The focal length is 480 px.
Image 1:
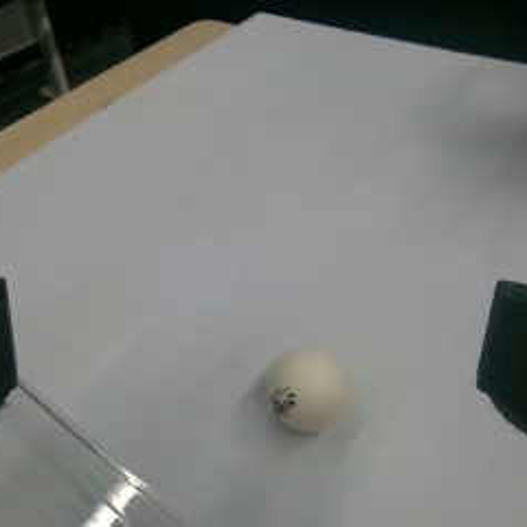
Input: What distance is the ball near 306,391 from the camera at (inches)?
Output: 8.7 in from the camera.
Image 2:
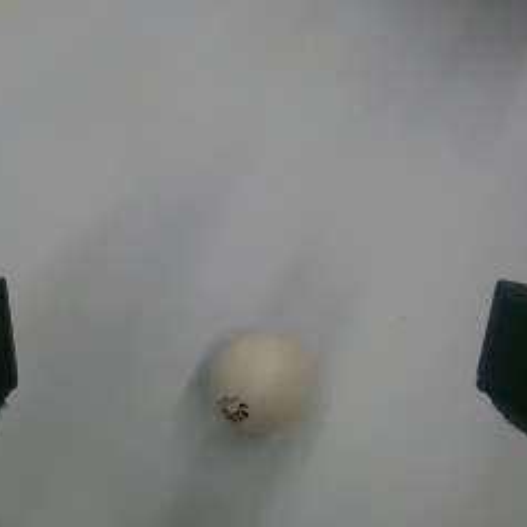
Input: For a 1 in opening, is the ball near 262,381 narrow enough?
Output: Nope
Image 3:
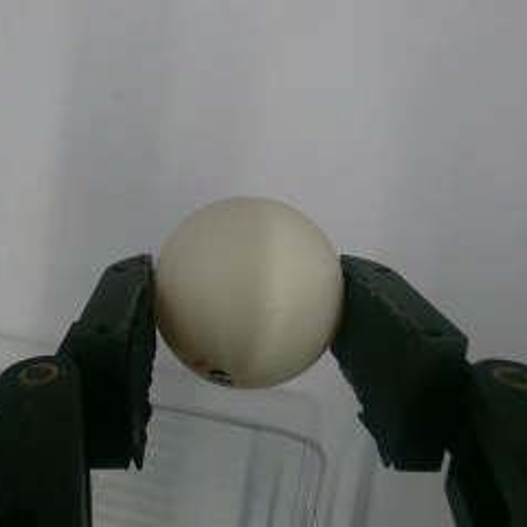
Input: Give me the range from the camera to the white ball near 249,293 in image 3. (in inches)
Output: 3.0 in or so.
